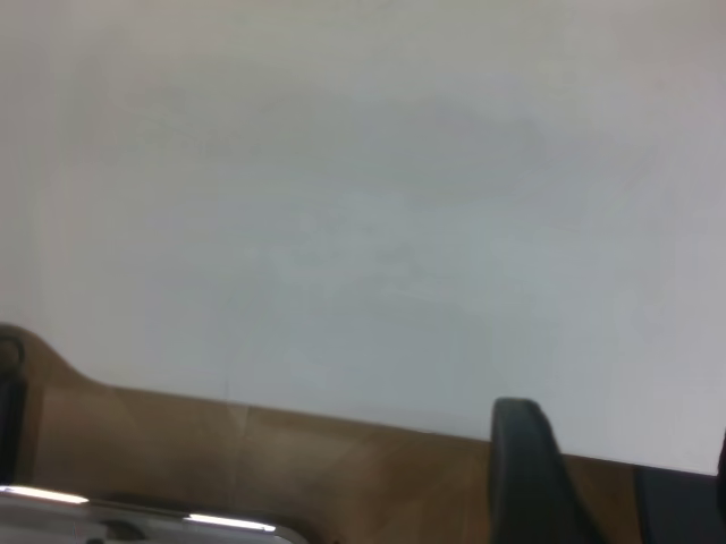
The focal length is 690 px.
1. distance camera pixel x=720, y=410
15.6 in
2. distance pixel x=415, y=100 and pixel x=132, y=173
7.0 in
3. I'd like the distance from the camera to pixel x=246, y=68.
16.9 in
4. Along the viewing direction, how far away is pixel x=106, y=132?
16.5 in
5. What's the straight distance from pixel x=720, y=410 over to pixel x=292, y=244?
10.4 in
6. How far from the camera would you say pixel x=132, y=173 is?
16.3 in
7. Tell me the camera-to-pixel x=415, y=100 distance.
16.9 in
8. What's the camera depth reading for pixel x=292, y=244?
16.1 in
